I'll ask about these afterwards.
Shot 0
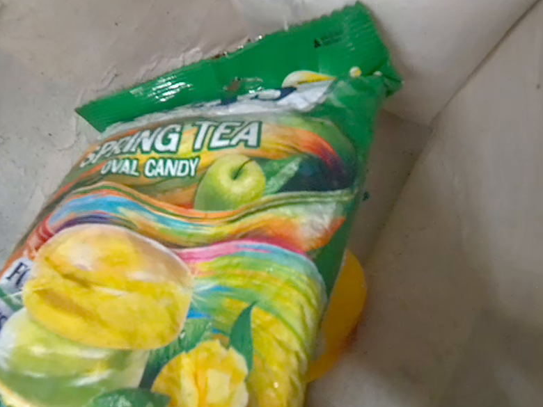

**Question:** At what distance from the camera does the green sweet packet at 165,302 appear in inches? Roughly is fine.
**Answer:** 4

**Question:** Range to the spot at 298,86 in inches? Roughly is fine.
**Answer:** 5

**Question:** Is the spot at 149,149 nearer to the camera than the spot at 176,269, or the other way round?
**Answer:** spot at 176,269

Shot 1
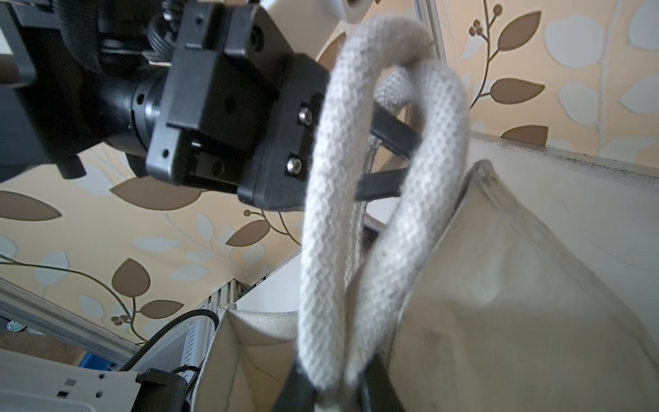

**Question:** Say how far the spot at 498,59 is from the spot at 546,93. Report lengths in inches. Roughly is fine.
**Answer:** 4

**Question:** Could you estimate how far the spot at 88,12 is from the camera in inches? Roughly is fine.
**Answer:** 4

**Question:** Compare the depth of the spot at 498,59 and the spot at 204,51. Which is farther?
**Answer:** spot at 498,59

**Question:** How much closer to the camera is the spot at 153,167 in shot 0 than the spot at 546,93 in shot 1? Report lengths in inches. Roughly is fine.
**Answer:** 11

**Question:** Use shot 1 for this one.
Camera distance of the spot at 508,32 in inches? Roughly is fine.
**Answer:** 17

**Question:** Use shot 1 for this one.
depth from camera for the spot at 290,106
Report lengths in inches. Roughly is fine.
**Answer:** 4

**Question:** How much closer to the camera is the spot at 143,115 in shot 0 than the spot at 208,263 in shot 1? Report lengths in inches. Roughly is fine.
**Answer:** 17

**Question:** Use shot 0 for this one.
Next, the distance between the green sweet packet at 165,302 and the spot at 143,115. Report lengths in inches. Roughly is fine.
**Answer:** 3

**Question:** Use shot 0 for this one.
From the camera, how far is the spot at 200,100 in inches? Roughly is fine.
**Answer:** 6

